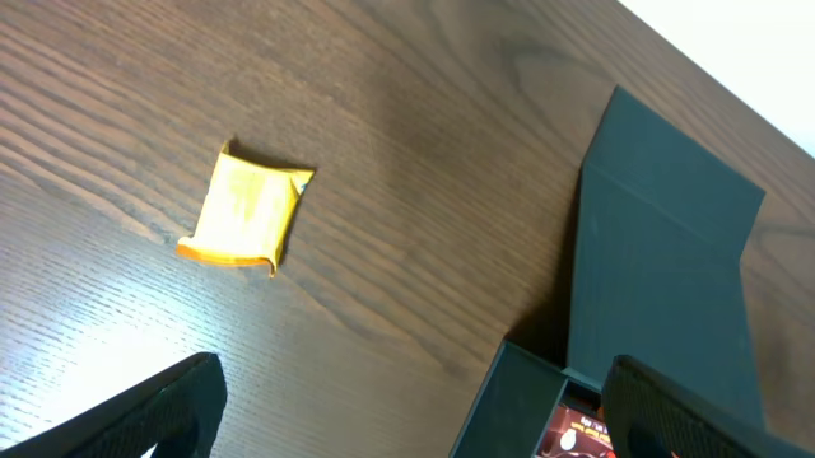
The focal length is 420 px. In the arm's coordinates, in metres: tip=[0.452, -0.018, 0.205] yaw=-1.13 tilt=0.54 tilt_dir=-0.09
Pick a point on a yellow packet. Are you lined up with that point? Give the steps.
Yellow packet: pixel (252, 196)
Where the gripper would land: (323, 276)
Gap right in the picture ≈ -0.047 m
Gap up in the picture ≈ 0.055 m
Picture right, in the arm's axes = (cos(yaw), sin(yaw)) = (cos(-1.13), sin(-1.13)) = (0.427, -0.904)
Picture up, in the arm's axes = (-sin(yaw), cos(yaw)) = (0.904, 0.427)
Move = gap right × picture right + gap up × picture up = -0.047 × (0.427, -0.904) + 0.055 × (0.904, 0.427) = (0.030, 0.066) m
Target = tip + move = (0.452, -0.018) + (0.030, 0.066) = (0.482, 0.048) m
Distance to move = √(0.030² + 0.066²) = 0.072 m
Lined up (within 0.02 m)? 0.072 ≥ 0.02, so no
